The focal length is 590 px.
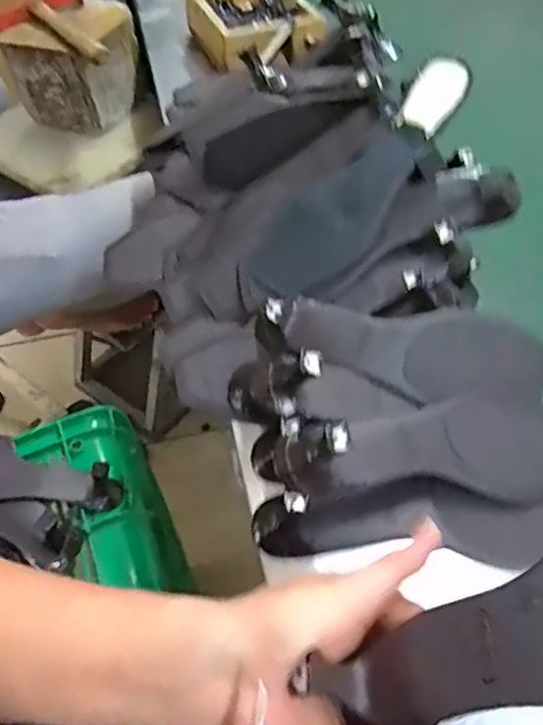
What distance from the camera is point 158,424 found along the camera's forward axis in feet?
4.54

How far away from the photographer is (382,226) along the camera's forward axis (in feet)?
1.57

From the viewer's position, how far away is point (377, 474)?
1.304 ft

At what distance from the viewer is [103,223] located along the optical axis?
719 millimetres

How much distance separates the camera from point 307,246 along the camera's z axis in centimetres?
48.7

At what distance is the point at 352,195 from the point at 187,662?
0.37m

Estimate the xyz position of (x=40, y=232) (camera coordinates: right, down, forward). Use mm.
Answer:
(-282, -159, 717)

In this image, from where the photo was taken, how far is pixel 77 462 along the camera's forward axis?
0.71 m

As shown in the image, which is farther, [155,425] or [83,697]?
[155,425]

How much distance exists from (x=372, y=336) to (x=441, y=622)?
25.2 cm

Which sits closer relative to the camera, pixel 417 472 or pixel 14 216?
pixel 417 472

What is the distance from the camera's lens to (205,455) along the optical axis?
132.7 centimetres

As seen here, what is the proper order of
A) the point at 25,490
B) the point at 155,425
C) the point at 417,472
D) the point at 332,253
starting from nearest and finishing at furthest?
the point at 417,472, the point at 332,253, the point at 25,490, the point at 155,425

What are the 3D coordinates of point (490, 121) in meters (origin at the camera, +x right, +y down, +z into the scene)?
(0.298, -0.328, 0.798)

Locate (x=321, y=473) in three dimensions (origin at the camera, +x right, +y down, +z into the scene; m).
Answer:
(0.033, 0.072, 0.384)

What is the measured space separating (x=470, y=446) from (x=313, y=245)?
7.94 inches

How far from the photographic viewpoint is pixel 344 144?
19.85 inches

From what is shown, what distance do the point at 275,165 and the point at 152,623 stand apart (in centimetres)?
39.9

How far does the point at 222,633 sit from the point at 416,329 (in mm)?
278

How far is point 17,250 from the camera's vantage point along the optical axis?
2.348ft

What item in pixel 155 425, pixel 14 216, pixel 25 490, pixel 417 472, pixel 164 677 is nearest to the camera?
pixel 164 677

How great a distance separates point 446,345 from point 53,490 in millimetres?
467

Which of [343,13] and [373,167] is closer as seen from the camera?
[373,167]
